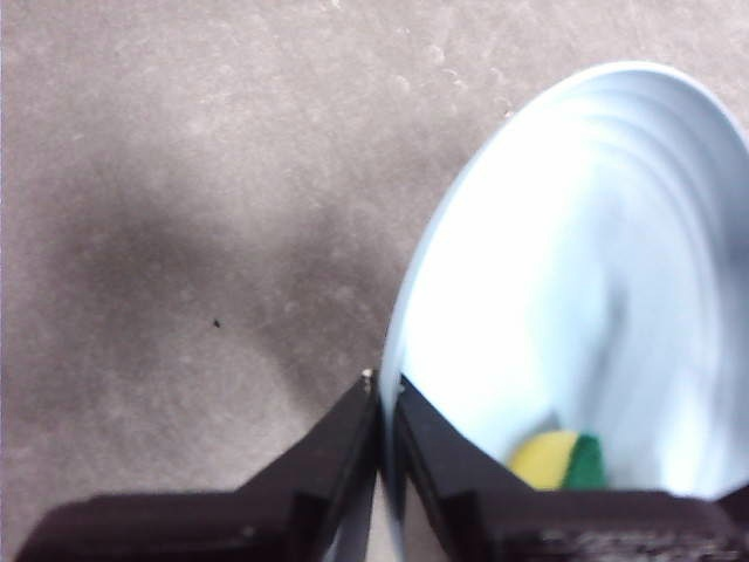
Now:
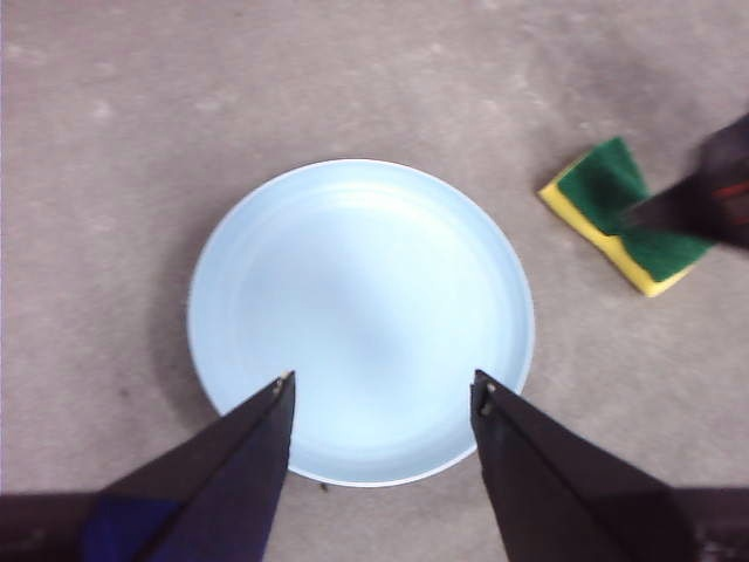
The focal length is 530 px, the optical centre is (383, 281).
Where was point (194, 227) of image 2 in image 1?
out of view
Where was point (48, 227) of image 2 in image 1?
out of view
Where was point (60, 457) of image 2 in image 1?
out of view
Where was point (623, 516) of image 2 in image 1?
on the gripper
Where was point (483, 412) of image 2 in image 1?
on the gripper
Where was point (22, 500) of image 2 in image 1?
on the gripper
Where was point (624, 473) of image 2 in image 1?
on the gripper
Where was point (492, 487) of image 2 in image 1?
on the gripper
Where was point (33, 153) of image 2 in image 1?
out of view
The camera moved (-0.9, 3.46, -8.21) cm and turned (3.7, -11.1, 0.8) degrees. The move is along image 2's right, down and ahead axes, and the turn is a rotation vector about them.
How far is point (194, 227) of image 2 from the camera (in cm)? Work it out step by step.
In image 1: out of view, so can't triangulate
Depth ≈ 34.4 cm
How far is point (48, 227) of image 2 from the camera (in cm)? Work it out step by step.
In image 1: out of view, so can't triangulate
Depth ≈ 33.1 cm
